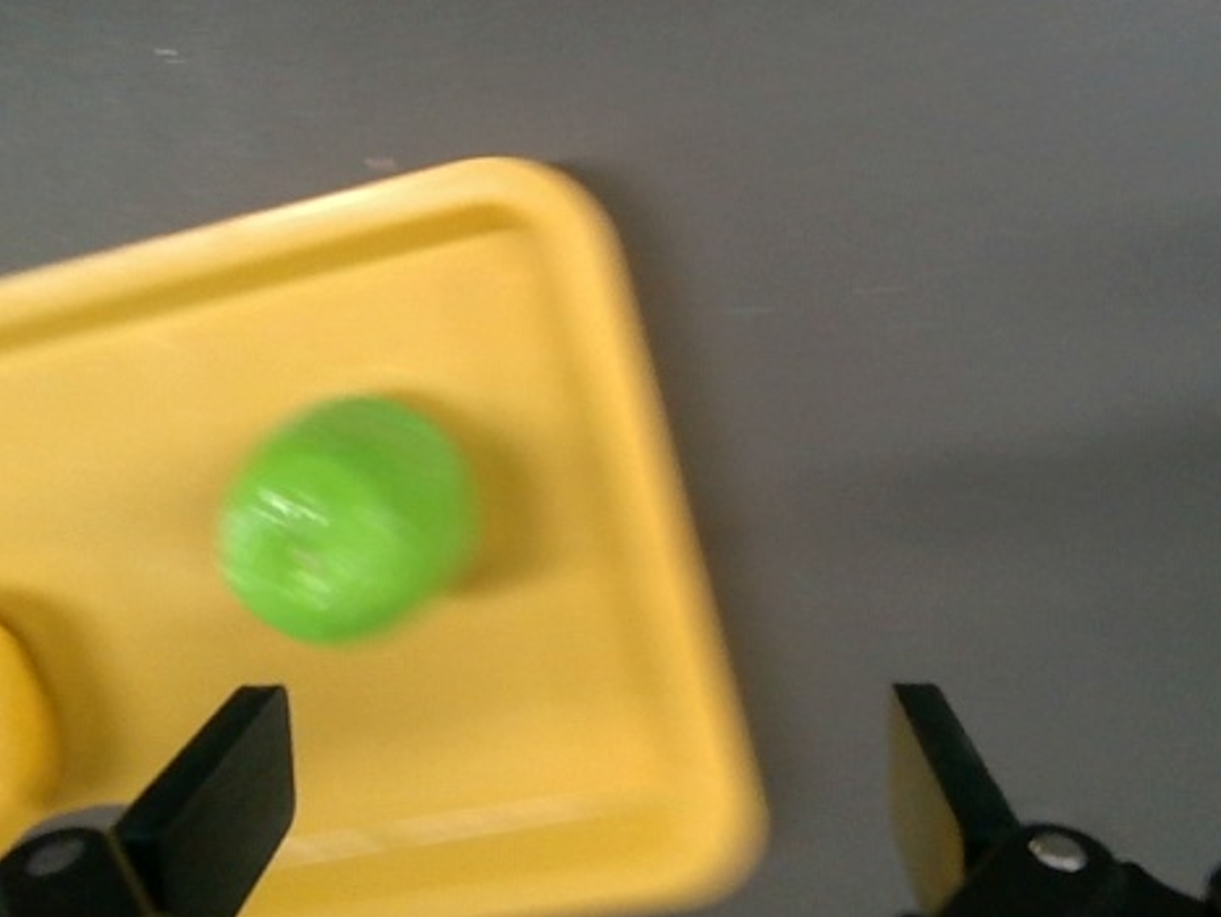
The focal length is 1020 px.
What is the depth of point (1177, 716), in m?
0.352
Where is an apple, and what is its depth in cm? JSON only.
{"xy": [344, 517], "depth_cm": 27.8}
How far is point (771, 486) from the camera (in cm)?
34.6
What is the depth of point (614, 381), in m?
0.318
